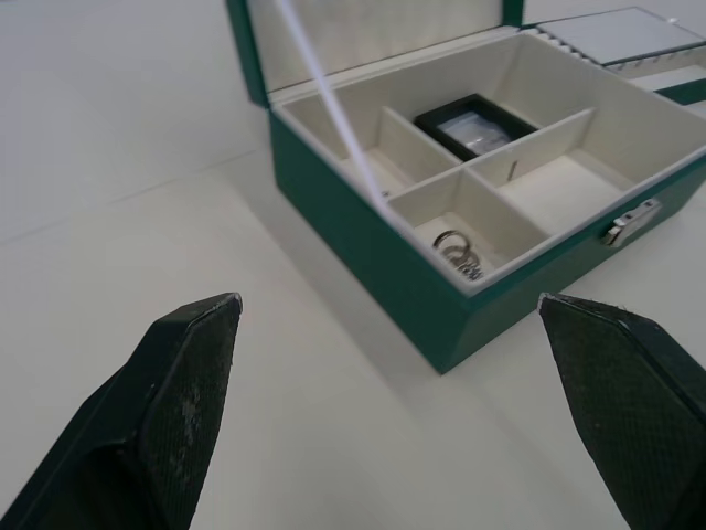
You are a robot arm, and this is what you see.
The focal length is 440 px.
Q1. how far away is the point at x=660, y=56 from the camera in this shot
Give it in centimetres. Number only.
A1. 41.4

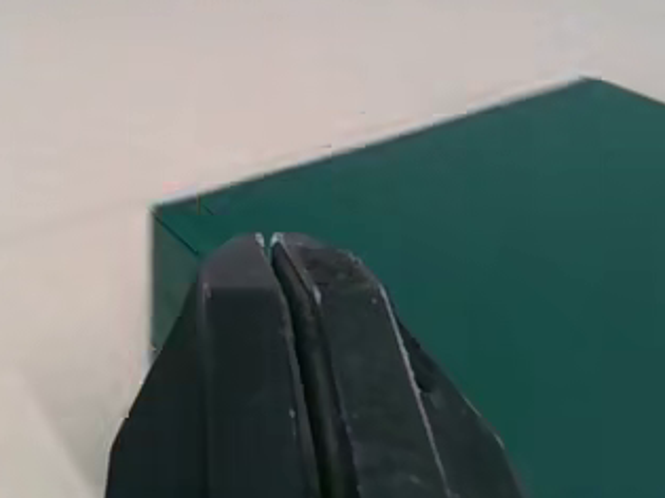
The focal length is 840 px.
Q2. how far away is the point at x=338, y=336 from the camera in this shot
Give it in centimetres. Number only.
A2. 7.2

